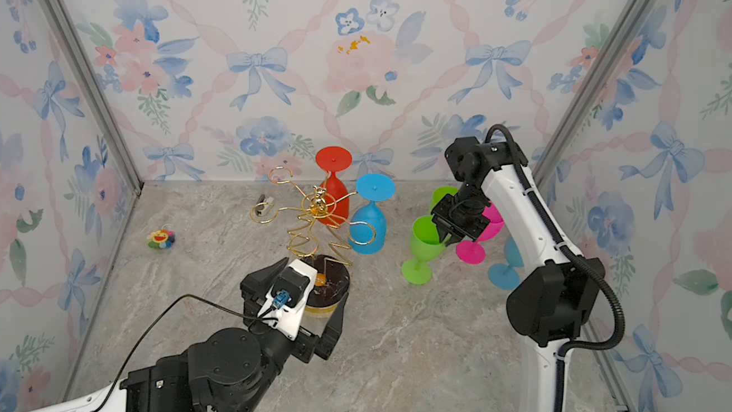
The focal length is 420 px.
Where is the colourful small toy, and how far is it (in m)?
(160, 239), 1.089 m
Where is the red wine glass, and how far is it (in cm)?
(332, 159), 86.0 cm
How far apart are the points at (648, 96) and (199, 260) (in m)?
1.064
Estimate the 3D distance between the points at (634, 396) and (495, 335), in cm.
30.6
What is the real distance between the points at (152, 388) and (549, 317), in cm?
52.5
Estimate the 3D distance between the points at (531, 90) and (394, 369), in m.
0.761
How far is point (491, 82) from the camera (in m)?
1.020
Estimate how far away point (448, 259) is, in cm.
106.9
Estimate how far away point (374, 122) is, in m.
1.116
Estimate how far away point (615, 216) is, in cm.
95.2
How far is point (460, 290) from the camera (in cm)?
101.7
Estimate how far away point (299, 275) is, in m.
0.454
